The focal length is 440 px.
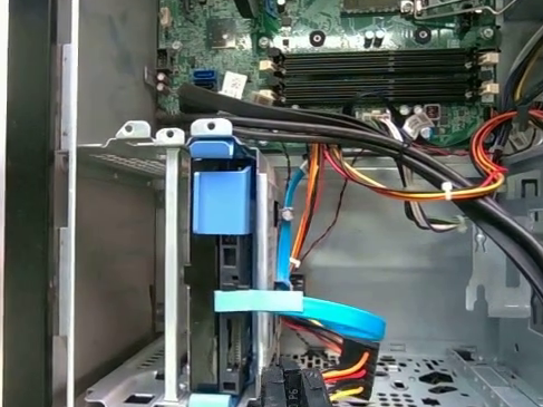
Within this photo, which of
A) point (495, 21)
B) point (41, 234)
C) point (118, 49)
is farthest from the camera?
point (495, 21)

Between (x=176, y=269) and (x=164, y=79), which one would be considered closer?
(x=176, y=269)

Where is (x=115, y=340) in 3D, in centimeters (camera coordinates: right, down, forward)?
(-9.2, 8.0, 25.5)

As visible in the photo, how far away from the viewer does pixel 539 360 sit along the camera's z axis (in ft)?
0.83

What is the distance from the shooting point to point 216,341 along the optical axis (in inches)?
7.24

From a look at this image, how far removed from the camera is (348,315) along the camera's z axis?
172 mm

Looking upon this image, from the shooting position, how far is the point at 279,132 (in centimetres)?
25.3

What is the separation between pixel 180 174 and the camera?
0.19 metres

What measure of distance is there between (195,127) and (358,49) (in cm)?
18.4

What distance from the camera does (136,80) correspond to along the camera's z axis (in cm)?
30.0

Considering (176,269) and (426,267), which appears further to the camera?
(426,267)

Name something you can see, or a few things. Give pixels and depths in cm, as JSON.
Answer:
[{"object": "metal drive cage", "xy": [133, 265], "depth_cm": 29.4}]

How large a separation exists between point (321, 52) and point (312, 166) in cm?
10.2

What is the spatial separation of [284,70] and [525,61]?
16.1 cm

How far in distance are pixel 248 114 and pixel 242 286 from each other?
11.1 cm

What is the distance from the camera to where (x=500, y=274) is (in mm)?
264

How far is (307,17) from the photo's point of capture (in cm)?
32.5

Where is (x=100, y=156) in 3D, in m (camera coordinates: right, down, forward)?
(-0.085, -0.023, 0.218)
